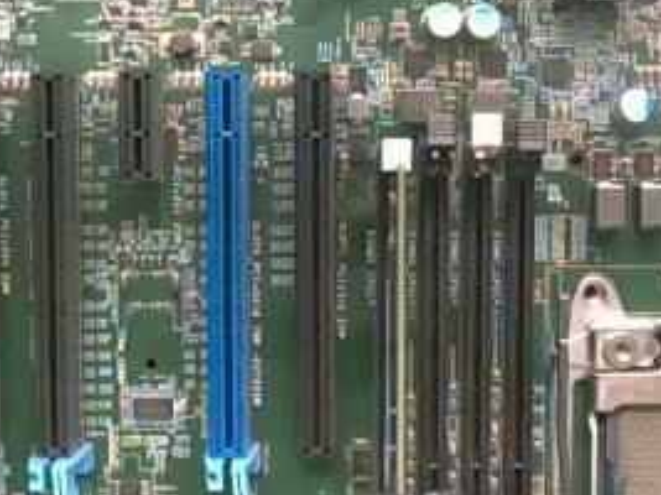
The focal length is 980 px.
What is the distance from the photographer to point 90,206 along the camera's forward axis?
0.24 metres

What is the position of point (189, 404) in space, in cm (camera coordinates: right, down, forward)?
(-3.4, 3.8, 24.0)

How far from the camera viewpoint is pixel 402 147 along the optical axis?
0.21m

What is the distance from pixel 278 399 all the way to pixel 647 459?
0.297ft

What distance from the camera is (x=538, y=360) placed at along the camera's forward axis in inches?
9.36

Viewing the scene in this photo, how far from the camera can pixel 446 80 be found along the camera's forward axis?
9.14 inches

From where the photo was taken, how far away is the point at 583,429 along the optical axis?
238 millimetres

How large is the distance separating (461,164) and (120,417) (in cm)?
10.3

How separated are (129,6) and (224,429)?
10.3cm

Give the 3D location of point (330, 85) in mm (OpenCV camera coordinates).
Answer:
(0, -38, 225)

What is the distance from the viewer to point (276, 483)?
24.2 centimetres

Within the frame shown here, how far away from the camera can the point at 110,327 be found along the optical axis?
0.24 metres

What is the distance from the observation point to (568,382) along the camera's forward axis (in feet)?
0.73

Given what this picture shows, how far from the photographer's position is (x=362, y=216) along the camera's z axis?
0.23 meters

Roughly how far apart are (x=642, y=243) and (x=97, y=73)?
0.14 metres

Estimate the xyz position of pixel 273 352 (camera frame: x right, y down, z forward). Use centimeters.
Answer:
(-1.4, 2.5, 23.9)

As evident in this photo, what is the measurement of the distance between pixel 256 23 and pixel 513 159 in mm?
69

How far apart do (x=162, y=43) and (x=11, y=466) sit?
0.11 meters
